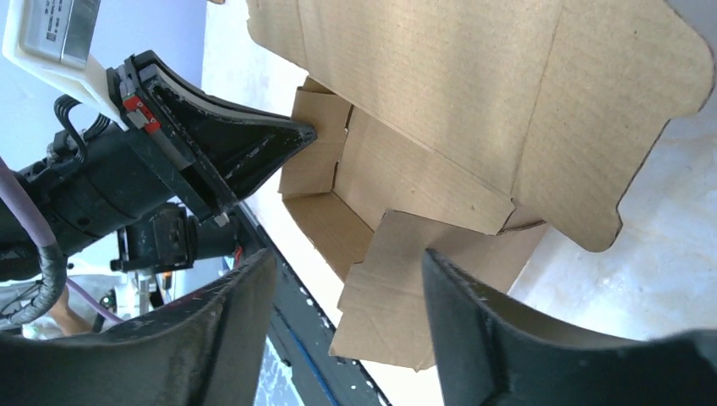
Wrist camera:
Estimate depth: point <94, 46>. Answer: Estimated at 56.7cm.
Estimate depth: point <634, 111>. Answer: Estimated at 9.1cm.
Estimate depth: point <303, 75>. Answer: Estimated at 36.1cm.
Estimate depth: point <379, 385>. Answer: Estimated at 30.7cm.
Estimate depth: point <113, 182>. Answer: Estimated at 21.2cm.
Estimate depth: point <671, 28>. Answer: Estimated at 8.3cm.
